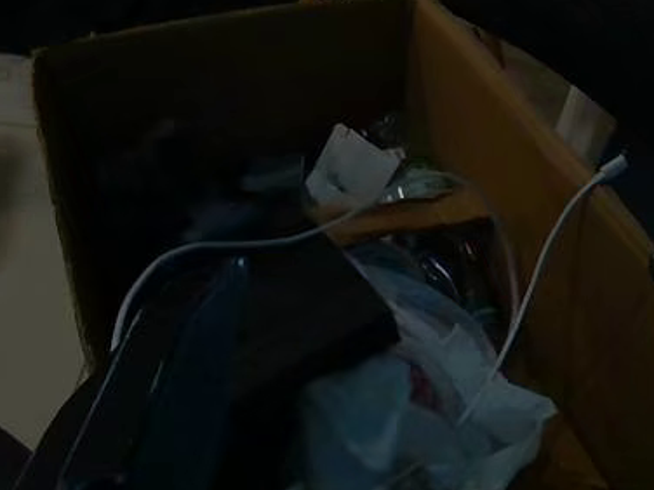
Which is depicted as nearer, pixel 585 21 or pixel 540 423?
pixel 540 423

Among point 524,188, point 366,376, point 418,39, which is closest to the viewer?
point 366,376

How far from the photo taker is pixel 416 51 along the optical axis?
0.578 meters

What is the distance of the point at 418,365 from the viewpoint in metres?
0.415

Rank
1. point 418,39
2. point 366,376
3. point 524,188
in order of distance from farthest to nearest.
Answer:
1. point 418,39
2. point 524,188
3. point 366,376

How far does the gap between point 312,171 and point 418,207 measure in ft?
0.403

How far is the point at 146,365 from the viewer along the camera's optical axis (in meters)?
0.081

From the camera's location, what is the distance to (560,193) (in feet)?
1.463

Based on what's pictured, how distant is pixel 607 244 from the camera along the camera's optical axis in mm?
419

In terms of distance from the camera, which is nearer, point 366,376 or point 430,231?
point 366,376

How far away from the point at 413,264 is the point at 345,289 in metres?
0.152

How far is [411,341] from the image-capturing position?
1.420 ft

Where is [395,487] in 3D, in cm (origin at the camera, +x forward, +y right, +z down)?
(40.1, 3.8, 13.2)

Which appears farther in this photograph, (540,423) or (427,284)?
(427,284)

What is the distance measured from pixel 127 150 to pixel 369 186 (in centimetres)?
18.9

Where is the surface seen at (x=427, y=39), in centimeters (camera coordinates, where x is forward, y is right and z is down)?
(55.6, 8.0, -16.6)

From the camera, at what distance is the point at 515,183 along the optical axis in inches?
19.29

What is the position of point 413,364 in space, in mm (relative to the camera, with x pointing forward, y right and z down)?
(408, 49, 67)

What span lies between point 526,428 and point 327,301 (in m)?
0.151

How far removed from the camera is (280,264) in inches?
15.73

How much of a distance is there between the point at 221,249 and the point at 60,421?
1.150 ft

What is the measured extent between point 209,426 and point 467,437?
352mm

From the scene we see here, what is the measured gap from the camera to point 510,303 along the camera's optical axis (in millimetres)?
528
